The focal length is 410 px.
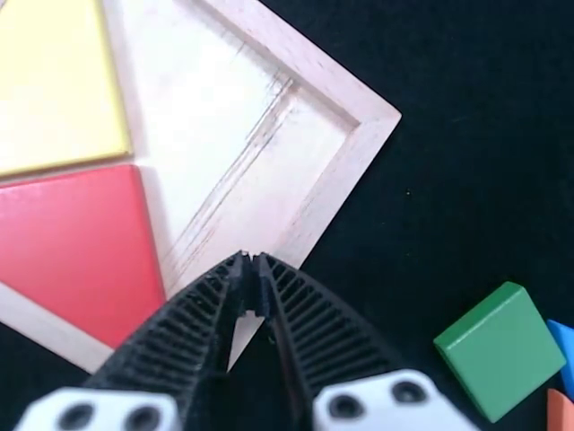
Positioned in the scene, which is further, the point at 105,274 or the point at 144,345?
the point at 105,274

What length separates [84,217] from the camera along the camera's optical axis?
0.402ft

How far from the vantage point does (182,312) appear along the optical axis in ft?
0.325

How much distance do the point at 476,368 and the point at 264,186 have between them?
3.71 inches

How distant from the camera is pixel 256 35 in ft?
0.423

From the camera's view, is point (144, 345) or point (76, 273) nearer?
point (144, 345)

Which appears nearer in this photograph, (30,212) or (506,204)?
(30,212)

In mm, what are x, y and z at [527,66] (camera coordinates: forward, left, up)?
(144, -87, 51)

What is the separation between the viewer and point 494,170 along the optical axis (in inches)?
5.65

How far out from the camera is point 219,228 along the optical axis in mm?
136

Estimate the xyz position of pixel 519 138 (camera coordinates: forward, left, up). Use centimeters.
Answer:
(14.4, -8.4, 2.5)

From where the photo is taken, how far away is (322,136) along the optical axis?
0.137 metres

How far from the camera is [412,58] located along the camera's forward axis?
0.139 meters

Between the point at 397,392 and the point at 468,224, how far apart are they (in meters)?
0.086

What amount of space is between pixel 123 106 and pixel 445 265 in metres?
0.120

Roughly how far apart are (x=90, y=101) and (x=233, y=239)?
2.38 inches

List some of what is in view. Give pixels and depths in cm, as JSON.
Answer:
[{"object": "tray", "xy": [354, 100], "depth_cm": 13.3}]

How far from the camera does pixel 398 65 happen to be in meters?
0.139
